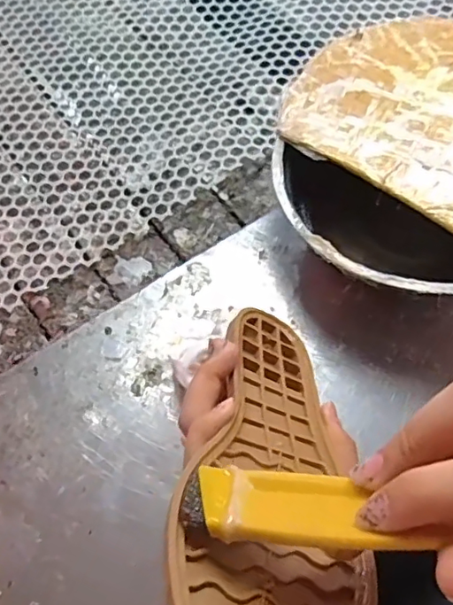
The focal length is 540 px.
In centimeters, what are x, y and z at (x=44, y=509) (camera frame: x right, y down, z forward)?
(-12.2, 14.0, 34.1)

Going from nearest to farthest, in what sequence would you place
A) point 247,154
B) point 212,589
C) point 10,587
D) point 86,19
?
1. point 212,589
2. point 10,587
3. point 247,154
4. point 86,19

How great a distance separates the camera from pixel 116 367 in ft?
1.307

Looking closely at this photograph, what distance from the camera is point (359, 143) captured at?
41.5 centimetres

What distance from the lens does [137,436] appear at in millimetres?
371

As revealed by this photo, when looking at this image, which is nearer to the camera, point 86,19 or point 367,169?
point 367,169

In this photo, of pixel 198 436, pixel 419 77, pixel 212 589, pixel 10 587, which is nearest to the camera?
pixel 212 589

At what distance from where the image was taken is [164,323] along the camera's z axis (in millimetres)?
419

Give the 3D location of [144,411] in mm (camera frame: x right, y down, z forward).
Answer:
(-60, 80, 381)

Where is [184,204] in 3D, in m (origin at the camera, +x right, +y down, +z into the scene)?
(-0.039, -0.085, 0.502)

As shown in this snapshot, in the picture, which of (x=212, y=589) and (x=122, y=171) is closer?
(x=212, y=589)

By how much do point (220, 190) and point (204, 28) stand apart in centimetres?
22.1

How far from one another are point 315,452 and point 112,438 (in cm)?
15.9

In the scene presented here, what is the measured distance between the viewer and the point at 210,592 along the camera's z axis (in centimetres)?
17.7

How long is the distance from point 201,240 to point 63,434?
21.2 cm

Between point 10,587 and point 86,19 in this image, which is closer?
point 10,587

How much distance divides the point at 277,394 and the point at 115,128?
36.5cm

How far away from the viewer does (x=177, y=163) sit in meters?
0.526

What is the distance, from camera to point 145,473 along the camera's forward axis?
1.167 feet

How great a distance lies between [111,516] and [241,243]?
0.238 metres

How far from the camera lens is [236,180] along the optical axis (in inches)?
20.62

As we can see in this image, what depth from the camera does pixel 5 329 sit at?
0.445 metres

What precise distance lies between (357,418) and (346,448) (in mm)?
92
